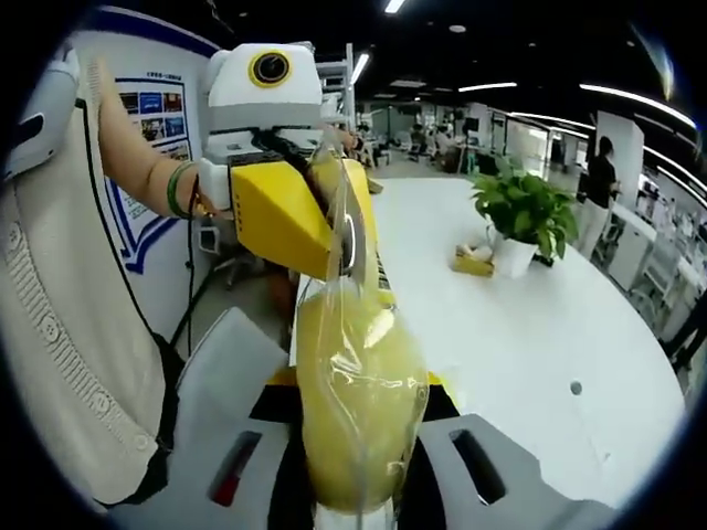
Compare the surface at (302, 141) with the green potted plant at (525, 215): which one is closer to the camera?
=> surface at (302, 141)
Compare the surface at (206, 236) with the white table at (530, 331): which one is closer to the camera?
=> white table at (530, 331)
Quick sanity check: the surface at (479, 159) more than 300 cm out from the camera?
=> Yes.
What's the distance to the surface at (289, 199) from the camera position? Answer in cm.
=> 6.2
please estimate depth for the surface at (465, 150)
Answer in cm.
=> 477.0
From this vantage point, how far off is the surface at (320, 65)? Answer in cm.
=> 151.9
